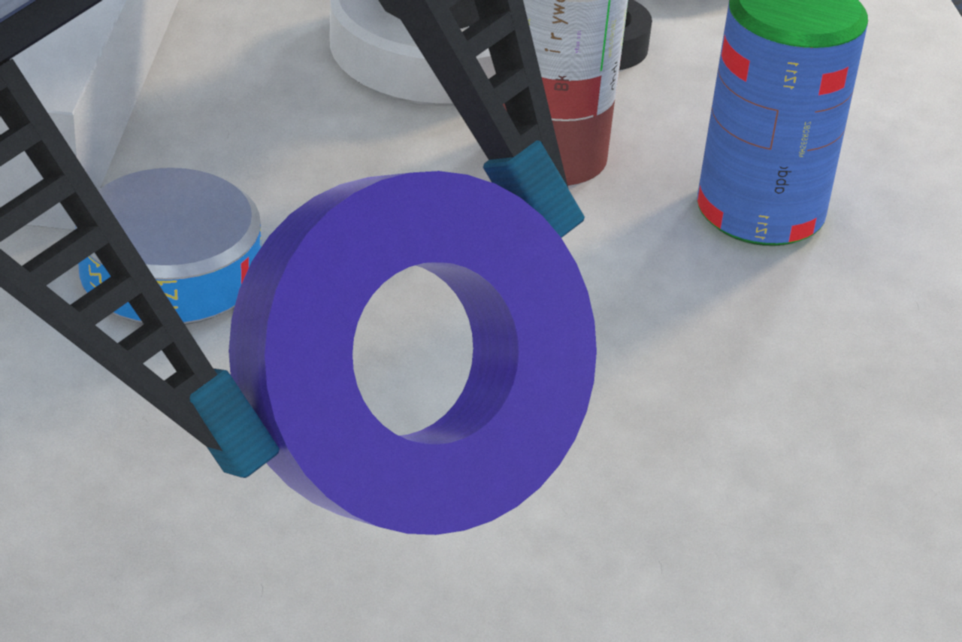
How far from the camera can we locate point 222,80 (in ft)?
3.508

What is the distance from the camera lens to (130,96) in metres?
1.030

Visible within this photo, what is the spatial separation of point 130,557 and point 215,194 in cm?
20.7

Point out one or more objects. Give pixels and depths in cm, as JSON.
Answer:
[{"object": "can", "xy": [779, 116], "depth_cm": 93.0}]

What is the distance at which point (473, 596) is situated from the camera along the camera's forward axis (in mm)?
785

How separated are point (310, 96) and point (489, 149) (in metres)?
0.713

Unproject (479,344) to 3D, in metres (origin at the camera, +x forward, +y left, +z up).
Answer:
(0.366, 0.000, -0.004)

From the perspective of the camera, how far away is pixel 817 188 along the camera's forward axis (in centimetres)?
96.3

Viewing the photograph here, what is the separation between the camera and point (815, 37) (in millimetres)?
906

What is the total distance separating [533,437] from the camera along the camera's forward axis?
1.159ft

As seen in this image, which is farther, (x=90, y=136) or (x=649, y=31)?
(x=649, y=31)

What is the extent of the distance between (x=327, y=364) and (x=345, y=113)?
2.385ft

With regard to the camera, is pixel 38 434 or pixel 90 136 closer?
pixel 38 434

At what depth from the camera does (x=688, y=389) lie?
2.930 feet

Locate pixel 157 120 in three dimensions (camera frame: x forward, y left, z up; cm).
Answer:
(103.4, 17.0, 10.5)

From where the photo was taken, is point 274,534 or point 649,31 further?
point 649,31

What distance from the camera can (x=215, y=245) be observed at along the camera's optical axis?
89.6 cm

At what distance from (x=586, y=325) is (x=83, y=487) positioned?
501 mm
